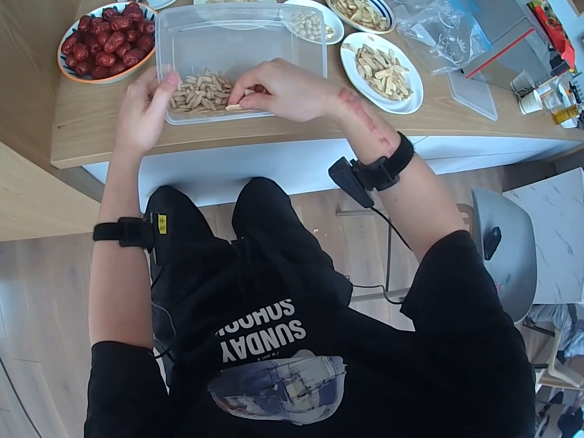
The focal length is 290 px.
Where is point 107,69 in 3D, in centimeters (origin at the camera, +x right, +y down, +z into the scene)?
(-26.4, -21.5, 30.5)

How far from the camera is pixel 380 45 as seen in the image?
0.490 meters

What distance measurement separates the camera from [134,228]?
304 millimetres

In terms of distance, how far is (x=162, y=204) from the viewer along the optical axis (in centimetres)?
60.8

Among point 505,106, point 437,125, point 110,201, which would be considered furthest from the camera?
point 505,106

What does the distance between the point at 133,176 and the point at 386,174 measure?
30.1 centimetres

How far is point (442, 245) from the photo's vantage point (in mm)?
307

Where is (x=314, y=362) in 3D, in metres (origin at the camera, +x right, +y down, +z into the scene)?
(0.030, 0.164, 0.296)

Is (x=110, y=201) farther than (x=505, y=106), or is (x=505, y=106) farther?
(x=505, y=106)

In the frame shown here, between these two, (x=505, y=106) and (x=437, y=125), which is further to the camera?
(x=505, y=106)

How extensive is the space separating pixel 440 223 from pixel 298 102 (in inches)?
8.40

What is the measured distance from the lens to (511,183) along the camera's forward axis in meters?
1.976

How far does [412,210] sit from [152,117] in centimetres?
31.9

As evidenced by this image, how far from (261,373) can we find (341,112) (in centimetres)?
30.2

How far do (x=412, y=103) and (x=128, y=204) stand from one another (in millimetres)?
514

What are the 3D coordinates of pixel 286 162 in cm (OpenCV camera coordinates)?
(-1.5, -16.5, 81.9)

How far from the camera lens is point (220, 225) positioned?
1.188 meters

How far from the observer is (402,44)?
53.5 centimetres

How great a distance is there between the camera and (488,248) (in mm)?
686

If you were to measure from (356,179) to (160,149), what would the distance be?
0.279 m

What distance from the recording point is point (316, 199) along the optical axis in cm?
136.2

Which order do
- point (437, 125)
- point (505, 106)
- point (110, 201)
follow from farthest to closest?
point (505, 106), point (437, 125), point (110, 201)
